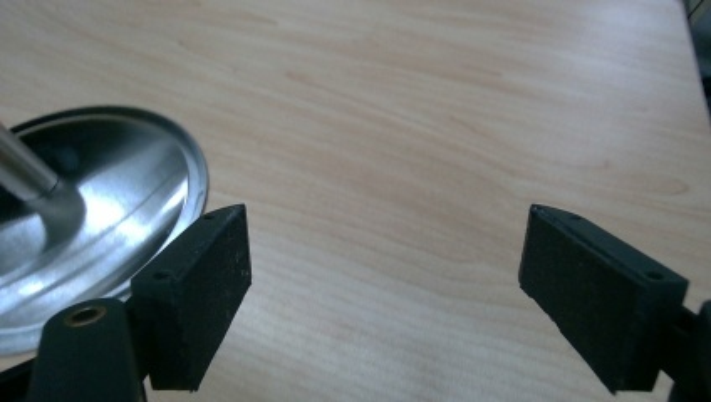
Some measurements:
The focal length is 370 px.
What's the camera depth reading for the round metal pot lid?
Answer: 0.187 m
